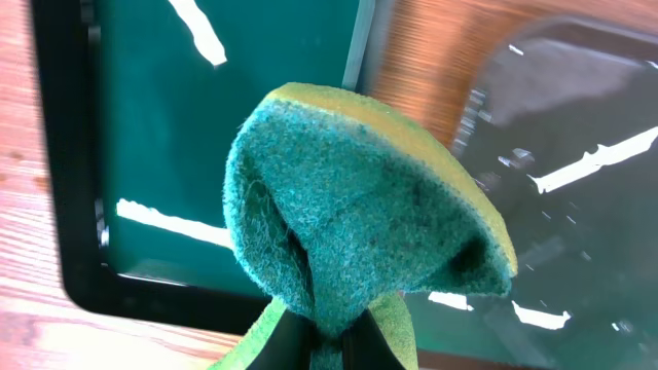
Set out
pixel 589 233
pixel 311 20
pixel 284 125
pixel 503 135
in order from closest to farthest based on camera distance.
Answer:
pixel 284 125 < pixel 311 20 < pixel 503 135 < pixel 589 233

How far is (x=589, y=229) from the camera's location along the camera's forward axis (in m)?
0.265

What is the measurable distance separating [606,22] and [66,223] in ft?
1.235

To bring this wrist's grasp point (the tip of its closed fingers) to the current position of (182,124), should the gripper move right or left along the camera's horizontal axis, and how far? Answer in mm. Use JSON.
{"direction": "left", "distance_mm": 103}

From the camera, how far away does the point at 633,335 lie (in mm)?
306

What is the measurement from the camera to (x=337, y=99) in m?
0.071

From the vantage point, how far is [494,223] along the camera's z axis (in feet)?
0.242

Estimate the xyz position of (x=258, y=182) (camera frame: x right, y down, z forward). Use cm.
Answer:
(-1.5, -0.1, 6.9)

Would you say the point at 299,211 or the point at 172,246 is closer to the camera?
the point at 299,211

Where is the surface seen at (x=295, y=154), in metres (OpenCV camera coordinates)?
(-0.007, -0.006, 0.066)

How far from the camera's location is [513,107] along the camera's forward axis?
0.230 m

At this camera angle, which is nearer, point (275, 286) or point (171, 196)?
point (275, 286)

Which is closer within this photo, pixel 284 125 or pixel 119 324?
pixel 284 125

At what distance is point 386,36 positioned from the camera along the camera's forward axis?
0.216 meters

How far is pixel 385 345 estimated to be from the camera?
0.063 m

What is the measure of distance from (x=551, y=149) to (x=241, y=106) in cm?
22.5

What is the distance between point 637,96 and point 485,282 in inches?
9.73

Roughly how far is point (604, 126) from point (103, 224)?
381 millimetres

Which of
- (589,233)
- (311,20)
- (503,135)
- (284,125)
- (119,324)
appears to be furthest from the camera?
(119,324)

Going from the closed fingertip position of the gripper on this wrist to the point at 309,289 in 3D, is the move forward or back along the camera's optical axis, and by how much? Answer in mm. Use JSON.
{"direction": "back", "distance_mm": 19}

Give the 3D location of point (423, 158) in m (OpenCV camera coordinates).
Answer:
(0.019, -0.006, 0.068)

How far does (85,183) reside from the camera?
0.237m

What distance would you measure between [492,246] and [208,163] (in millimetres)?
216

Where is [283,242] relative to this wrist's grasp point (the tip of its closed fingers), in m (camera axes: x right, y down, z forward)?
(-0.009, -0.021, -0.021)

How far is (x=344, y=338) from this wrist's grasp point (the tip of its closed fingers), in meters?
0.029

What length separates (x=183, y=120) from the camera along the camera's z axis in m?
0.234

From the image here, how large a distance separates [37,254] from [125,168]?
0.123 m
